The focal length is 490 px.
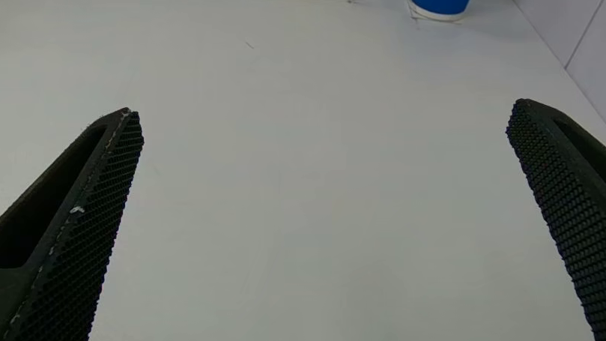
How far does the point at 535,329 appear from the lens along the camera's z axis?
24.7cm

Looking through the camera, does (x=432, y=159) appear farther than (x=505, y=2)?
No

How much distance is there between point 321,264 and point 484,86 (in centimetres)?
24.2

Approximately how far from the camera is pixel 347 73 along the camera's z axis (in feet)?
1.319

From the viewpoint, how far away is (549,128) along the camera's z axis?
0.355ft

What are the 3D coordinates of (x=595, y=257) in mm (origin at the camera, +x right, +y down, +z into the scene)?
(52, 15, 90)

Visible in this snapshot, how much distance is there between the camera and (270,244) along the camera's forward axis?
0.867 feet

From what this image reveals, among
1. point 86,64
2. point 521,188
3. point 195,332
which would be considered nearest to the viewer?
point 195,332

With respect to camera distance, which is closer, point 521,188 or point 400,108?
point 521,188

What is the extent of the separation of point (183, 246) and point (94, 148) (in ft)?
0.504

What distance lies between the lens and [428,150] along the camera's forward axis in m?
0.340

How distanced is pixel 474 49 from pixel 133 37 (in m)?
0.311

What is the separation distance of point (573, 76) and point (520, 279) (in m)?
0.259

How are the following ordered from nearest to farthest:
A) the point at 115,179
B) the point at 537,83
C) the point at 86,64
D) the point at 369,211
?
the point at 115,179
the point at 369,211
the point at 86,64
the point at 537,83

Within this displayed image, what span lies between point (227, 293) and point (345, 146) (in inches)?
5.40

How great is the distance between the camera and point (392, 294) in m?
0.252

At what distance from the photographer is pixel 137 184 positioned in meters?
0.283

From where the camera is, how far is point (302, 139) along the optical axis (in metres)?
0.331

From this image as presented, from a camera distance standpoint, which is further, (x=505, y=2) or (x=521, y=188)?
(x=505, y=2)

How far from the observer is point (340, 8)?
1.611 feet

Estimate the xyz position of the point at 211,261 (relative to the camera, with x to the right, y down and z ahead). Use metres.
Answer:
(-0.047, 0.046, 0.252)

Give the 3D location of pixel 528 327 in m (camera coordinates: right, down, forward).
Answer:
(0.111, 0.077, 0.247)

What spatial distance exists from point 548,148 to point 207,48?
0.340 metres
